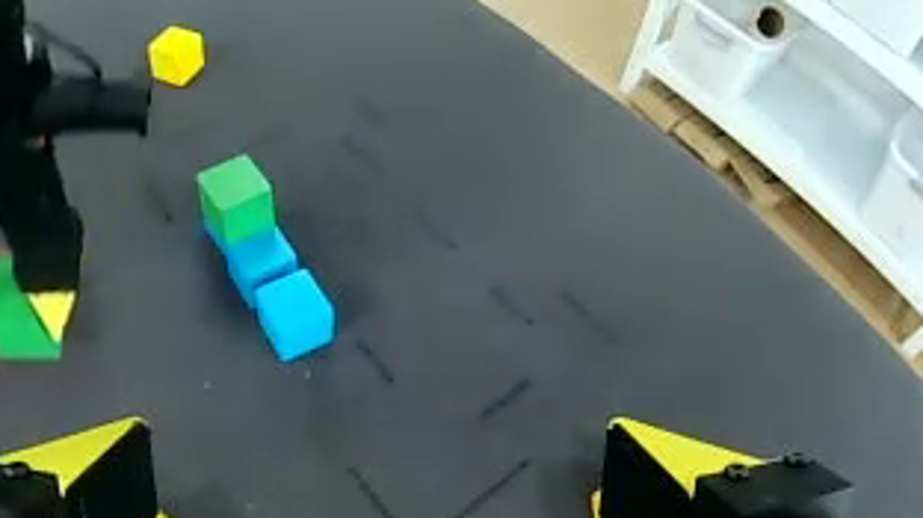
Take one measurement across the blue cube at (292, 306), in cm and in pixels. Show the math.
Actual size ≈ 4.1 cm
Edges: (278, 278), (314, 350)
Size in the image = √((314 − 278)² + (350 − 278)²) = 80 px
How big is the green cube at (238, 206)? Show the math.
Actual size ≈ 4.0 cm
Edges: (222, 163), (249, 235)
Size in the image = √((249 − 222)² + (235 − 163)²) = 77 px
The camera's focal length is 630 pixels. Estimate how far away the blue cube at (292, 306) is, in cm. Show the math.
Distance from the camera = focal length × actual size ÷ size in the image = 630 × 4.1 ÷ 80 = 32.3 cm
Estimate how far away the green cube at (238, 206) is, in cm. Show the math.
Distance from the camera = focal length × actual size ÷ size in the image = 630 × 4.0 ÷ 77 = 32.7 cm
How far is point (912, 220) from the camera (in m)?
1.12
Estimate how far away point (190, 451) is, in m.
0.28
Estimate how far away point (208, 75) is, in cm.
46.1
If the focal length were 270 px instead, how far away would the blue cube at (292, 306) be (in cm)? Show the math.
Distance from the camera = focal length × actual size ÷ size in the image = 270 × 4.1 ÷ 80 = 13.8 cm
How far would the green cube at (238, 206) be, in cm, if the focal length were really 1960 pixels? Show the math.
Distance from the camera = focal length × actual size ÷ size in the image = 1960 × 4.0 ÷ 77 = 101.8 cm
